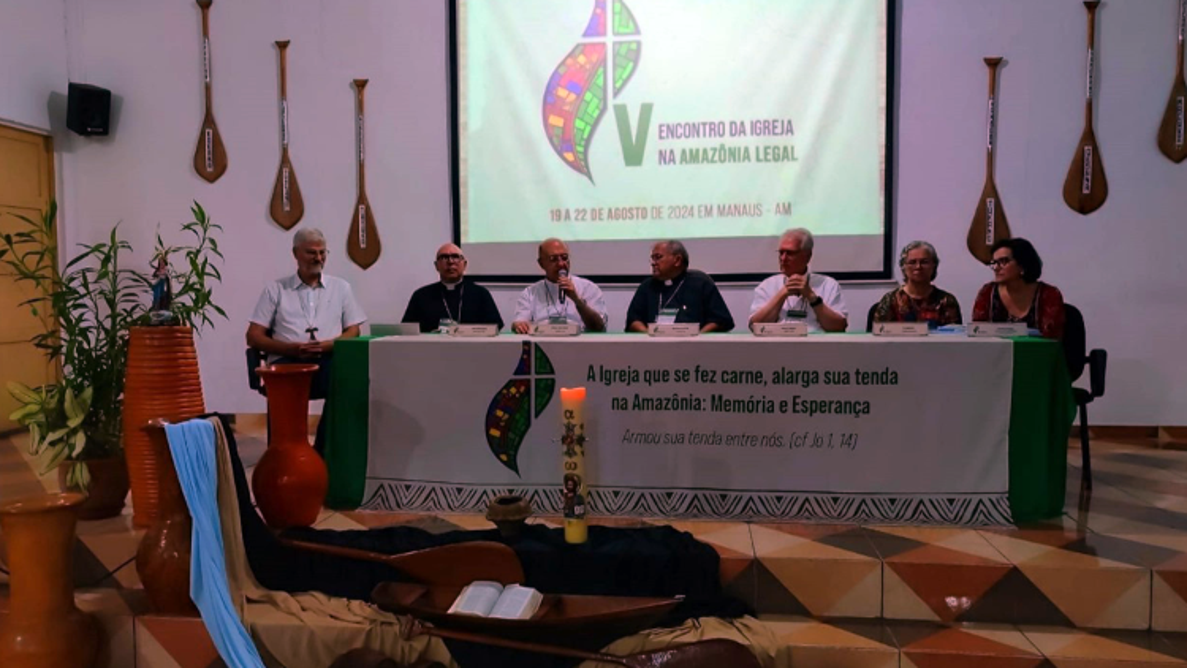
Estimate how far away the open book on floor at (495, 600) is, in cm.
205.7
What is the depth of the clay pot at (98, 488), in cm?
274.0
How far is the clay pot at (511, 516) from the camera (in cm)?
235.5
